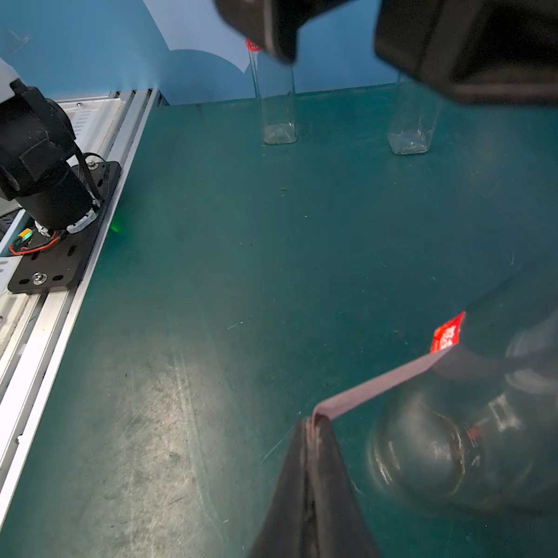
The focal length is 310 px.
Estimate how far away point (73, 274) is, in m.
0.349
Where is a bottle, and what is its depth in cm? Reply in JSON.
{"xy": [278, 111], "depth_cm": 45.0}
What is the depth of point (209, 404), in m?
0.274
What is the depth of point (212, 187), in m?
0.441
